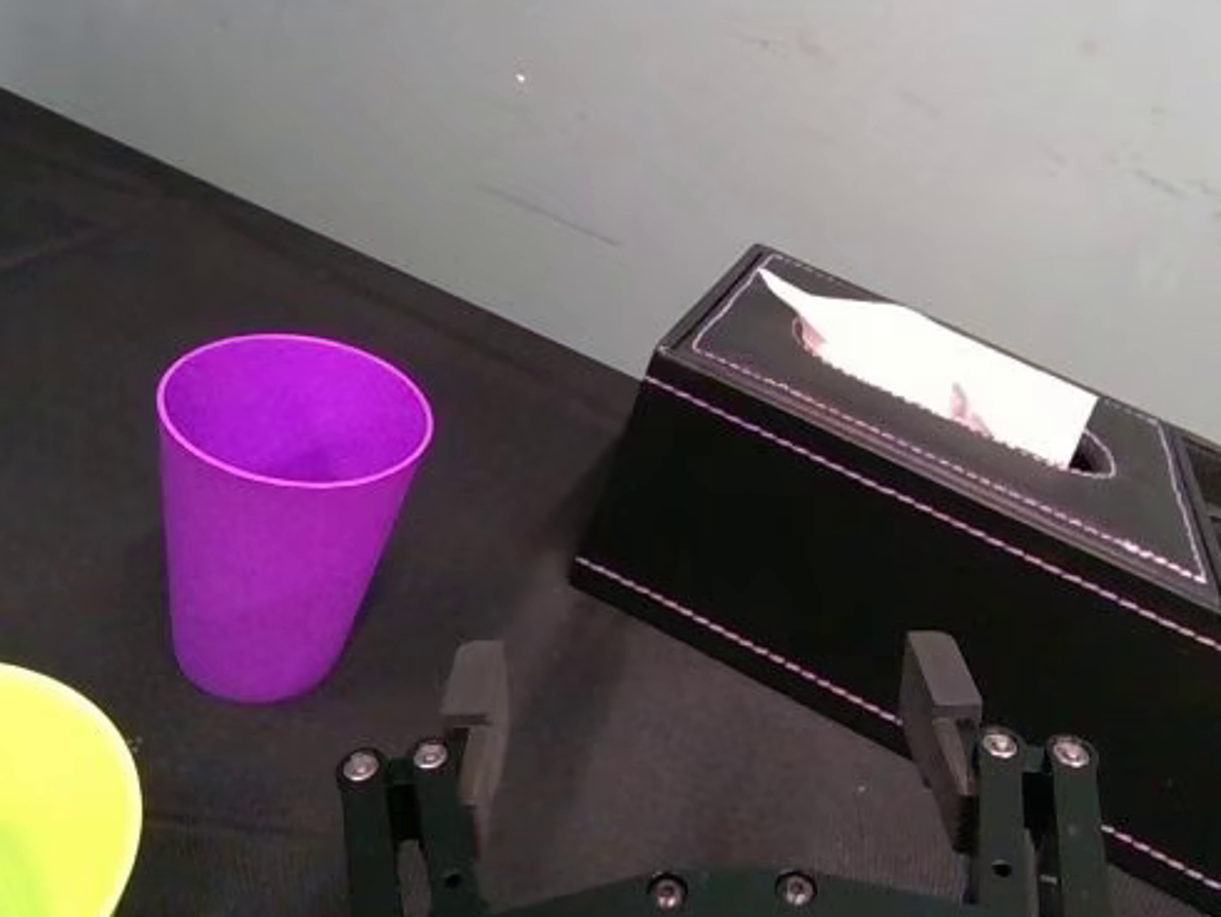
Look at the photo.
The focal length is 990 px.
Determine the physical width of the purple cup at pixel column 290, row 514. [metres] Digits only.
0.055
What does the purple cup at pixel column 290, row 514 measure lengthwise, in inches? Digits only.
3.7
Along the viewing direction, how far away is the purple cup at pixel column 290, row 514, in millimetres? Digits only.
214
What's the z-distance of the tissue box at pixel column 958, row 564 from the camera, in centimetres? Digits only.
27.9
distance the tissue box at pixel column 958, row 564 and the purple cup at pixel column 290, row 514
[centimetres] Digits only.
18.1
